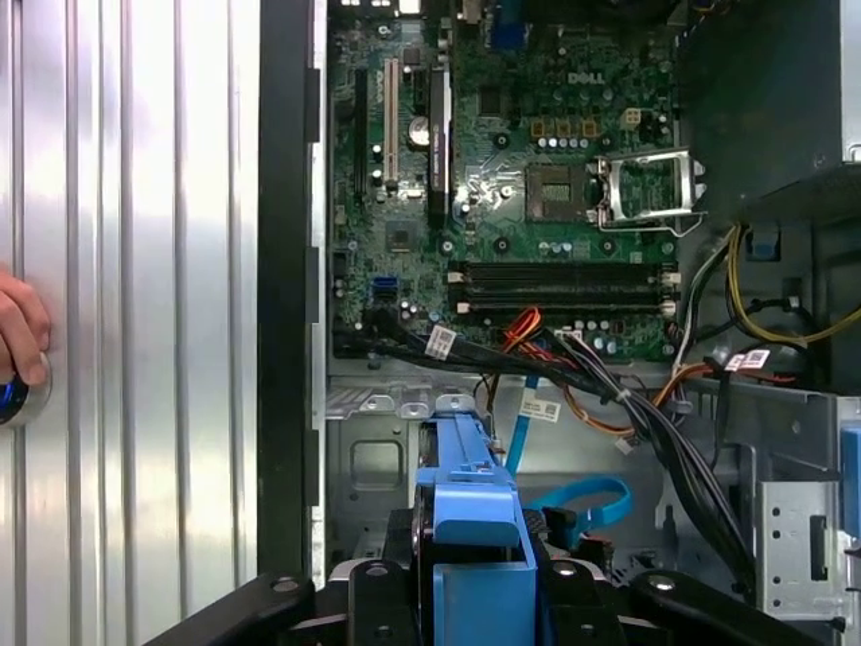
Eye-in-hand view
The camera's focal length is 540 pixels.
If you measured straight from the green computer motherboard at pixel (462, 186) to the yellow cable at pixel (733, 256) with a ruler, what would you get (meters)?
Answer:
0.191
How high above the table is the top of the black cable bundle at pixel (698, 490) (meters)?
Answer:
0.129
